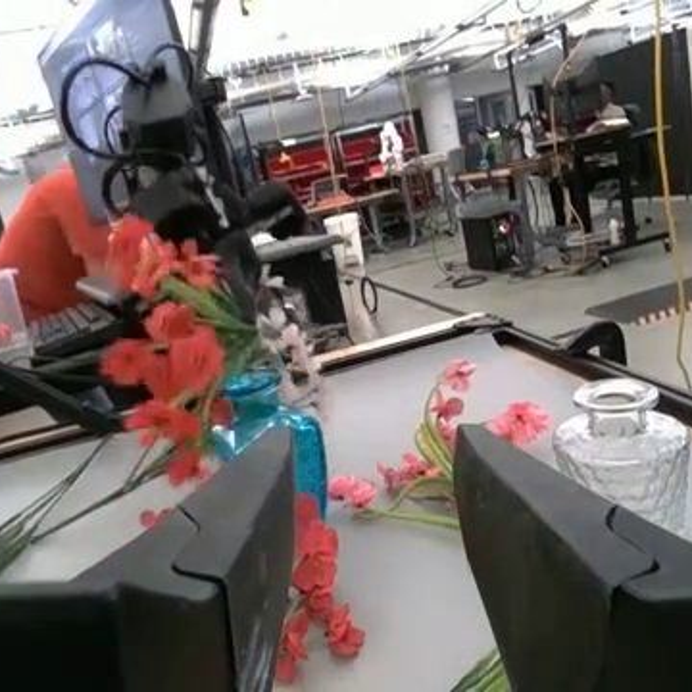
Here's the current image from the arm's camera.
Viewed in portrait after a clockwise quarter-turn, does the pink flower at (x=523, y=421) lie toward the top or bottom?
bottom
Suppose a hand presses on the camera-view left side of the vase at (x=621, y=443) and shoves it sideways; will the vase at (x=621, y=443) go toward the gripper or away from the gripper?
away from the gripper
